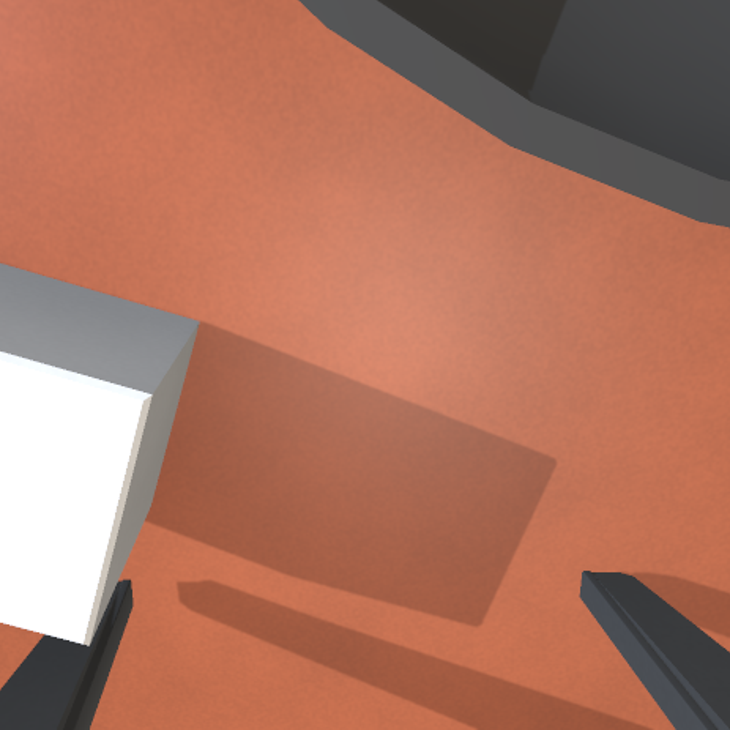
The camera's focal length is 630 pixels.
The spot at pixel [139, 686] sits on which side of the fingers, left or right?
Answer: left
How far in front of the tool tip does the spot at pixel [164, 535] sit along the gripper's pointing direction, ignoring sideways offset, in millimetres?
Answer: 6 millimetres
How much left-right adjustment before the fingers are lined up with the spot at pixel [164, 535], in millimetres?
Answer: left 30 millimetres
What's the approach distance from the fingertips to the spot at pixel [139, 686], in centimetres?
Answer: 0.7 centimetres
